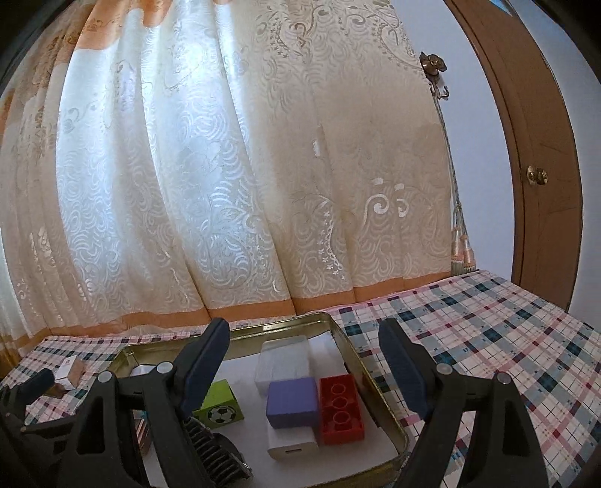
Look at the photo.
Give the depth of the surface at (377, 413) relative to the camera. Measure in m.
0.142 m.

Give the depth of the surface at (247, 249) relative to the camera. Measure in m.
0.335 m.

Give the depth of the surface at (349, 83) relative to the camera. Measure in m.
0.265 m.

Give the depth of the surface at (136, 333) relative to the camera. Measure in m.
0.361 m.

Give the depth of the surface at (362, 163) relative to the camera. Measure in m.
0.305 m.

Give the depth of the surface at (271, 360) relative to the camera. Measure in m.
0.223 m.

